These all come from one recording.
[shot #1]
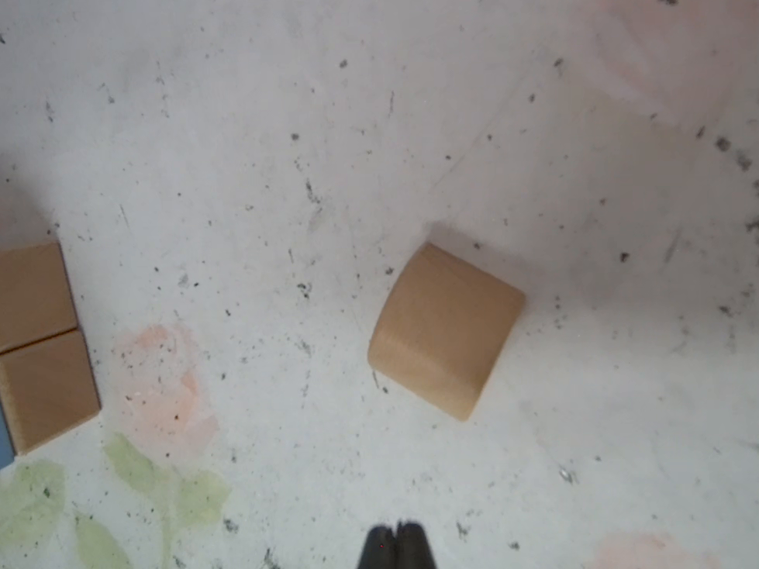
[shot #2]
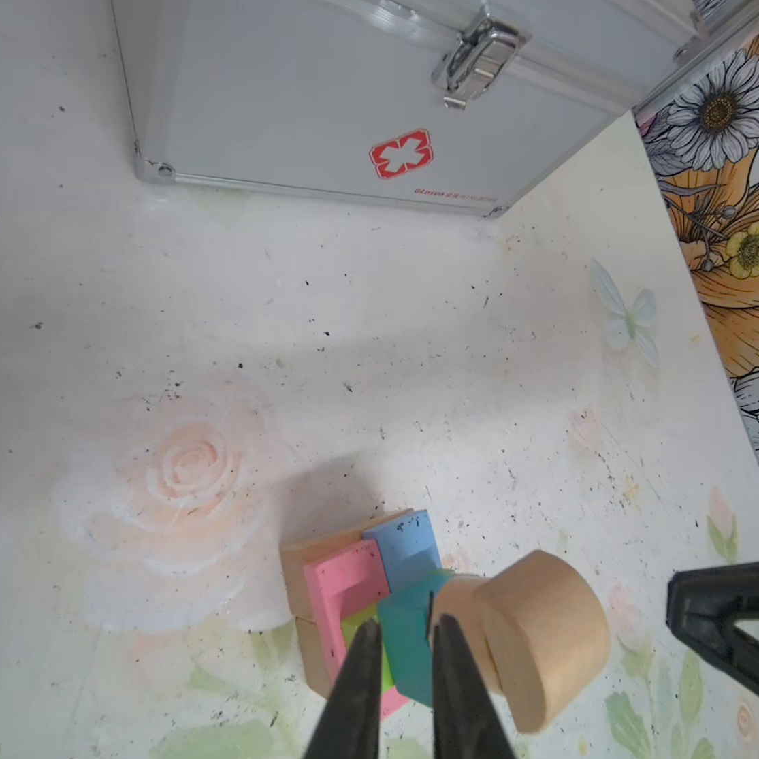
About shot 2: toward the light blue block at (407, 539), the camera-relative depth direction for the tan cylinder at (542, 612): farther
